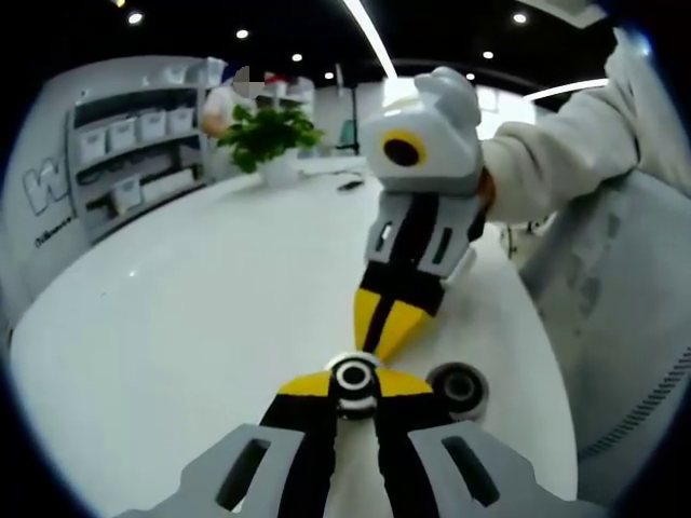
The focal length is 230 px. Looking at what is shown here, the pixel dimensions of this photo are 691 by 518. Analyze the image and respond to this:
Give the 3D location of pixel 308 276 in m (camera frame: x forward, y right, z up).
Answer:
(0.248, -0.047, -0.013)

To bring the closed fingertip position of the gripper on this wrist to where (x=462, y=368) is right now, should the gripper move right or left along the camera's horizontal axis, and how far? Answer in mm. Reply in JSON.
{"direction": "right", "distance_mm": 65}

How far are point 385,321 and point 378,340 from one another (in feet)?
0.047

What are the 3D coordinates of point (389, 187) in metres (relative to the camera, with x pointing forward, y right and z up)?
(0.170, 0.030, 0.060)

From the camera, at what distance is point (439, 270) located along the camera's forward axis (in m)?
0.132

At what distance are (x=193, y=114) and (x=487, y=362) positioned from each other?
270.0 cm

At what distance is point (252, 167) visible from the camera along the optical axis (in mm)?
654

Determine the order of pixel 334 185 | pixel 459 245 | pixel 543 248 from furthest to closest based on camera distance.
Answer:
pixel 334 185
pixel 543 248
pixel 459 245

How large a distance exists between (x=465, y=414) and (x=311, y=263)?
224mm

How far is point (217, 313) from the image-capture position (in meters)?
0.194

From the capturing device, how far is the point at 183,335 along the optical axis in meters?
0.165

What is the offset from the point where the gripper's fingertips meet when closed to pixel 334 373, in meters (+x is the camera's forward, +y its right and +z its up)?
(0.007, -0.013, -0.005)

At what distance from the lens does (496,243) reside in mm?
309

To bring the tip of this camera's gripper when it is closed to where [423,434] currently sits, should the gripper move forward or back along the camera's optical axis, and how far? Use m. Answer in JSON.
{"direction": "back", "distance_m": 0.063}

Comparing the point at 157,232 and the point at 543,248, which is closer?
the point at 543,248

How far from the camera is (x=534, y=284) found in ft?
0.708

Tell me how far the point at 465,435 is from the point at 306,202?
53.0cm

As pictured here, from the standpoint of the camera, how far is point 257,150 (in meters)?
0.613

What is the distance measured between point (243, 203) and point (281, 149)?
0.215 metres

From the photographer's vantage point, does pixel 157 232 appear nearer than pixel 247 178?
Yes

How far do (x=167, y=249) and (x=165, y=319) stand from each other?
0.236 metres

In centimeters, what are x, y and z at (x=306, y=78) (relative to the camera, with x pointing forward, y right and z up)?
(346.8, -92.0, 379.5)

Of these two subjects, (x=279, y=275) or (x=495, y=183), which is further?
(x=279, y=275)

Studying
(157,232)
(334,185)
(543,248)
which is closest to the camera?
(543,248)

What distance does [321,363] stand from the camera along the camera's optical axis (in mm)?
151

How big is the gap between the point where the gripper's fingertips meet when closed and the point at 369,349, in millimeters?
34

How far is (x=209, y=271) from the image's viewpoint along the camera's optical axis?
26.3cm
